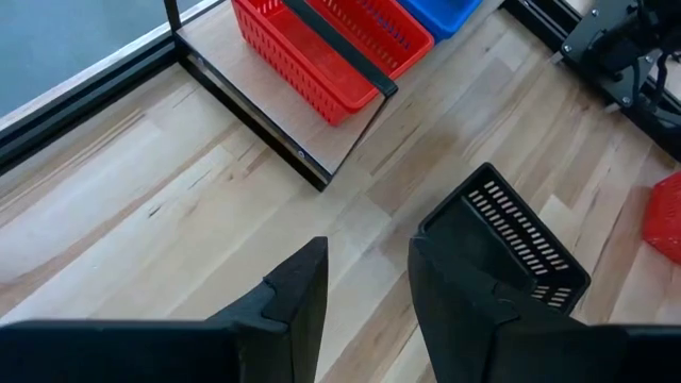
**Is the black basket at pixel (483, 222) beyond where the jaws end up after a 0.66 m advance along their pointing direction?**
No

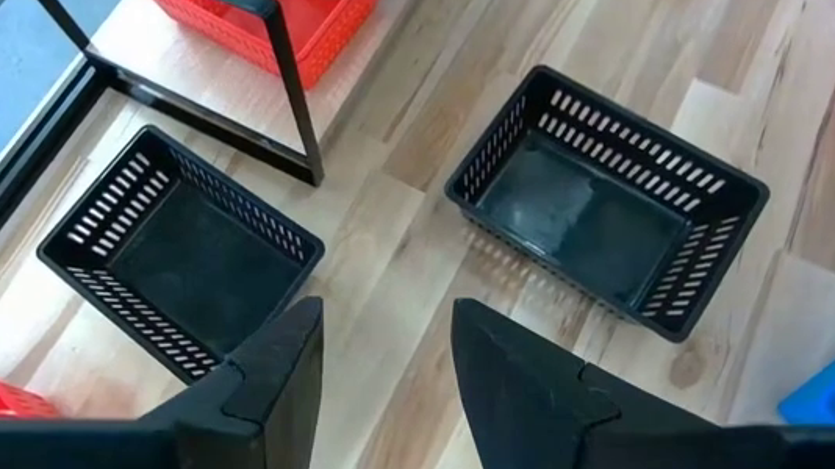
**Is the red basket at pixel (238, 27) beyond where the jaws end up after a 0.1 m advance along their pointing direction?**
Yes

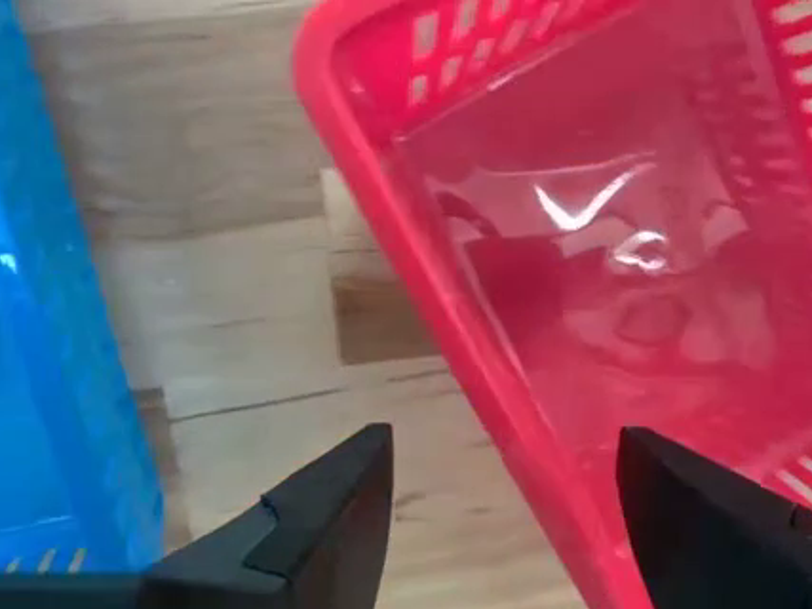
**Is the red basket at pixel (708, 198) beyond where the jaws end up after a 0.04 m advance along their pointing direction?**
Yes

